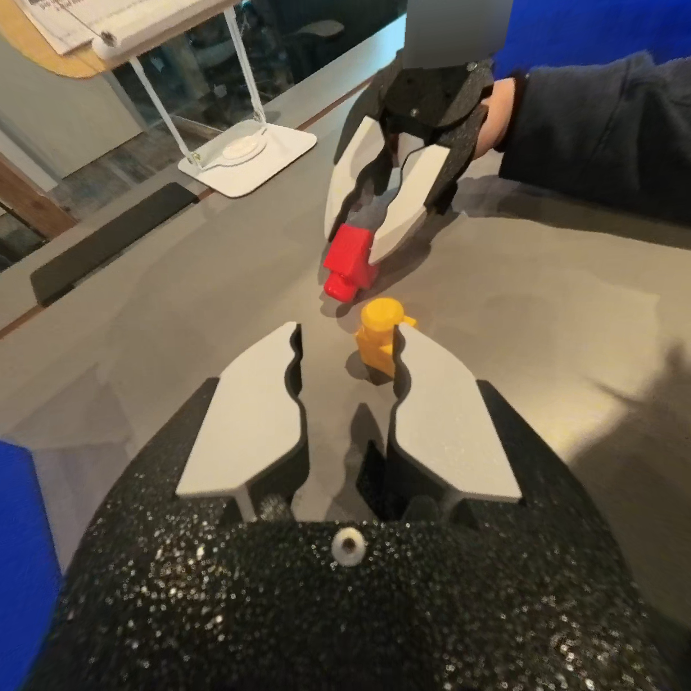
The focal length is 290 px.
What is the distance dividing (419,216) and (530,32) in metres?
0.319

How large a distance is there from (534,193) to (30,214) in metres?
2.641

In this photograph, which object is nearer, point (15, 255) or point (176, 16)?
point (176, 16)

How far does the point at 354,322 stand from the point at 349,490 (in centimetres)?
13.1

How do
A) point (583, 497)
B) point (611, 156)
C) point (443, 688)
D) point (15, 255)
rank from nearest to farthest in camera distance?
point (443, 688) → point (583, 497) → point (611, 156) → point (15, 255)

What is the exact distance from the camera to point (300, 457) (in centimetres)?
7.2

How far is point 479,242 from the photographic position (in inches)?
10.54

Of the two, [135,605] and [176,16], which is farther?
[176,16]

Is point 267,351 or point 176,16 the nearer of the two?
point 267,351

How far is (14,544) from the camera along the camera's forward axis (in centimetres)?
18.7

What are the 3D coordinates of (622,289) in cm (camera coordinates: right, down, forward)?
(20.4, -4.1, 21.3)

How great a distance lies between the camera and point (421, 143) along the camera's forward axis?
0.737ft

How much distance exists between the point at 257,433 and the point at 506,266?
9.95 inches

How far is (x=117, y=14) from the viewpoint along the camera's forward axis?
30.7 centimetres

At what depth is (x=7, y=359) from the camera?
33.5cm

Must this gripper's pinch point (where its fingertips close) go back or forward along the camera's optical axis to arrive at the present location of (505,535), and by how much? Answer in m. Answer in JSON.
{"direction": "back", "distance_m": 0.089}

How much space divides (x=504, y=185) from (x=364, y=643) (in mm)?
369

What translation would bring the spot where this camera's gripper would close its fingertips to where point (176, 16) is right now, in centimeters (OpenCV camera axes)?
(-19.1, -36.0, 18.1)

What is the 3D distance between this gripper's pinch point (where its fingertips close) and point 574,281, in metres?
0.200

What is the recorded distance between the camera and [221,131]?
8.031 feet

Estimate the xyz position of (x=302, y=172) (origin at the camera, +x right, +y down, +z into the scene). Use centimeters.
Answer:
(-6.0, -24.2, 40.6)

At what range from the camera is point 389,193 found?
1.083 ft

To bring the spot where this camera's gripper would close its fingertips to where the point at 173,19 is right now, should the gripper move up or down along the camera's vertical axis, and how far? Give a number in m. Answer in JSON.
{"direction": "up", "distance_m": 0.356}

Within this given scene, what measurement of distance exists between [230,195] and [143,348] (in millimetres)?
247

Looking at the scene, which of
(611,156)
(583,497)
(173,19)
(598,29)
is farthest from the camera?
(173,19)

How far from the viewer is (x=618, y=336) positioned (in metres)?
0.197

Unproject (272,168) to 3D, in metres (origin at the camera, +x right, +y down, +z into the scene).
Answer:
(-0.106, -0.258, 0.424)
